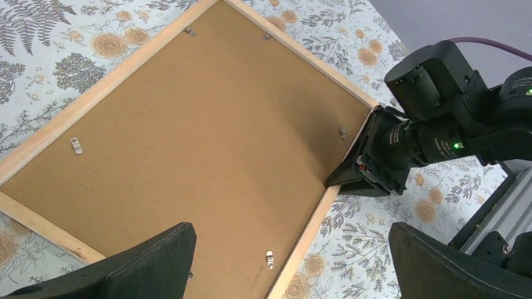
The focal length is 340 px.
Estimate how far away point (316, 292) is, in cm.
44.0
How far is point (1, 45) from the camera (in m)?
0.405
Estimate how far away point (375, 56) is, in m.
0.639
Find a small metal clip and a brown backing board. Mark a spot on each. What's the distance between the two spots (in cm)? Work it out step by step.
Small metal clip: at (76, 145), depth: about 39.4 cm
Brown backing board: at (215, 148), depth: about 45.5 cm
Difference across the image: about 15.0 cm
Depth difference = 45.5 - 39.4 = 6.1 cm
Distance = sqrt(difference across the image^2 + depth difference^2) = sqrt(15.0^2 + 6.1^2) = 16.2 cm
